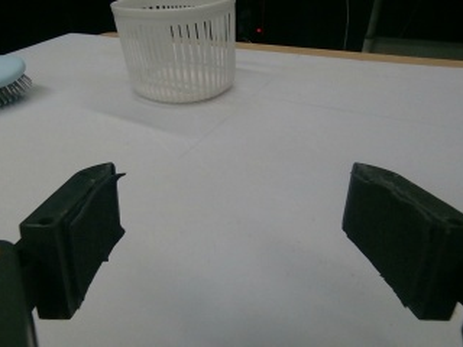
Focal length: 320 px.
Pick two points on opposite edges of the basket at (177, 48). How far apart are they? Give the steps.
Physical size ≈ 11.8 cm
Opposite edges: (123, 52), (235, 52)
Size in pixels = 235 − 123 = 112 px
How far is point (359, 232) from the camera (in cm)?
9.3
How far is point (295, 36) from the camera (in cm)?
159.5
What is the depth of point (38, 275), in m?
0.067
